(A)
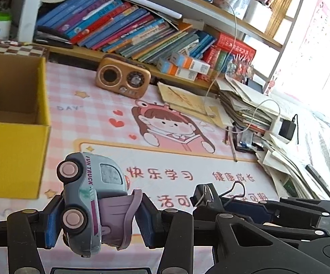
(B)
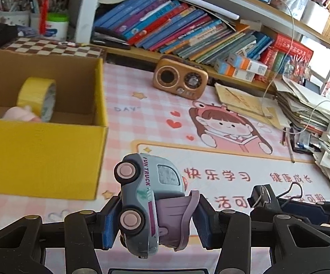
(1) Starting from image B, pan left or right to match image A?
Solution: right
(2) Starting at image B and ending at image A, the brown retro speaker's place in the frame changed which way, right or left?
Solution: left
